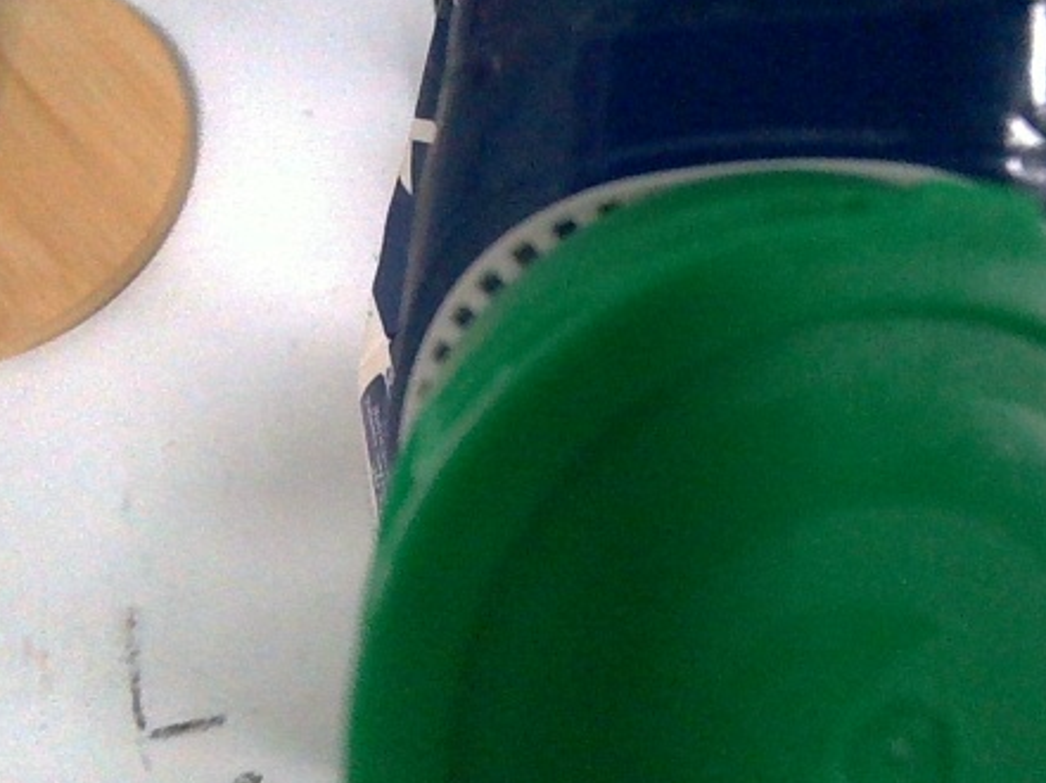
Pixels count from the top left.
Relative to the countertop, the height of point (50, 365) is 0.0 centimetres.
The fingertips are 13.9 centimetres off the countertop.
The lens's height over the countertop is 24.1 centimetres.
